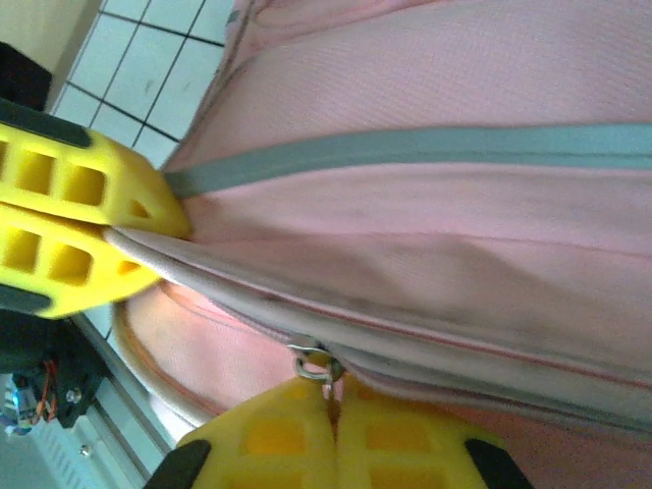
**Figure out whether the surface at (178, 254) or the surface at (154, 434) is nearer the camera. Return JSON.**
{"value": "surface at (178, 254)"}

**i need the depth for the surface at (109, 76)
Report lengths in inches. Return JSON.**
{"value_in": 18.6}

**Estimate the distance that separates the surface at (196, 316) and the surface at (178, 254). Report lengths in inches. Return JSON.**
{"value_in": 1.0}

